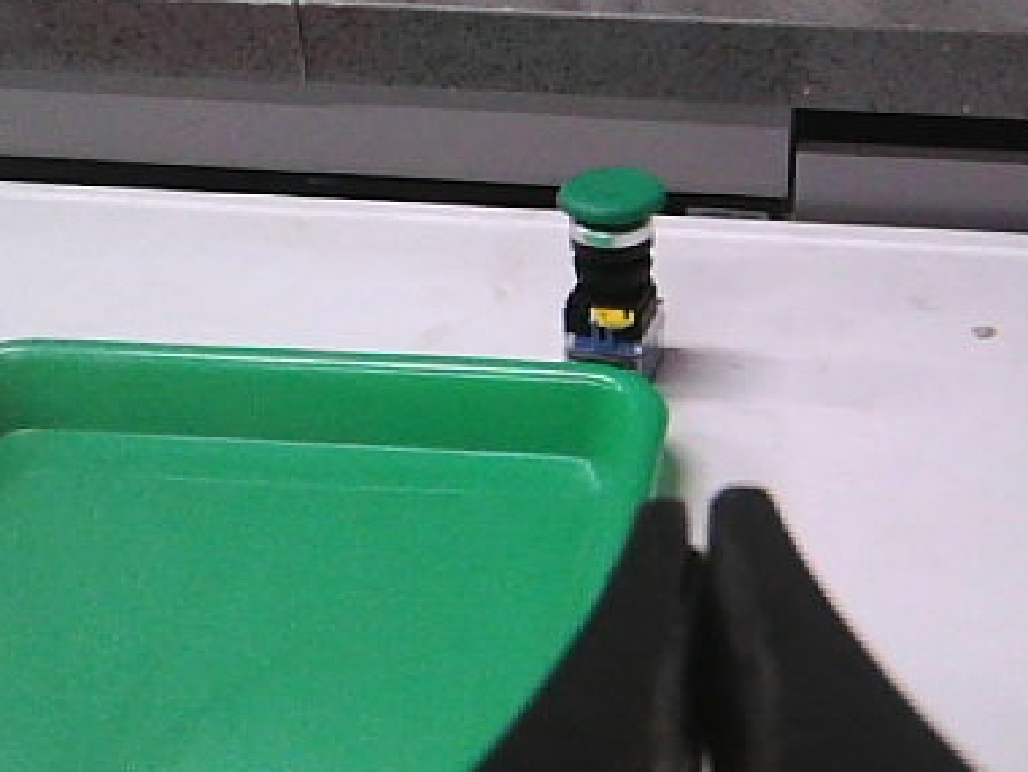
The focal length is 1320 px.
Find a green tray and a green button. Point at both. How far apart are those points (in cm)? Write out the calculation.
Green tray: pixel (195, 616), depth ~ 37.4 cm
Green button: pixel (613, 195), depth ~ 45.7 cm
Offset across the image ~ 16.4 cm
Depth offset = 45.7 - 37.4 = 8.3 cm
Distance = sqrt(offset across the image**2 + depth offset**2) = sqrt(16.4**2 + 8.3**2) = 18.4 cm
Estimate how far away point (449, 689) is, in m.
0.351
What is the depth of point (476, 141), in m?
0.620
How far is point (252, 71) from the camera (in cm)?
61.3
